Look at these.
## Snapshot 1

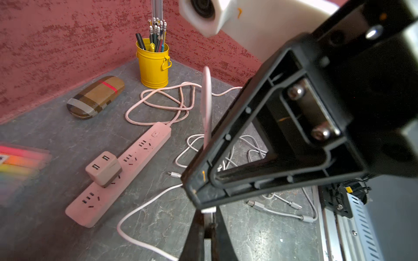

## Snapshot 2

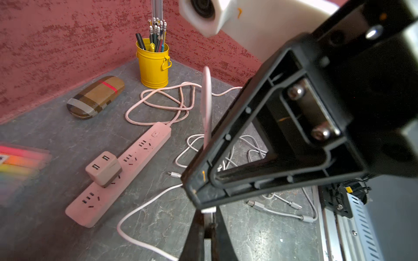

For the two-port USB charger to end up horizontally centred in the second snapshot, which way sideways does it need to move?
right
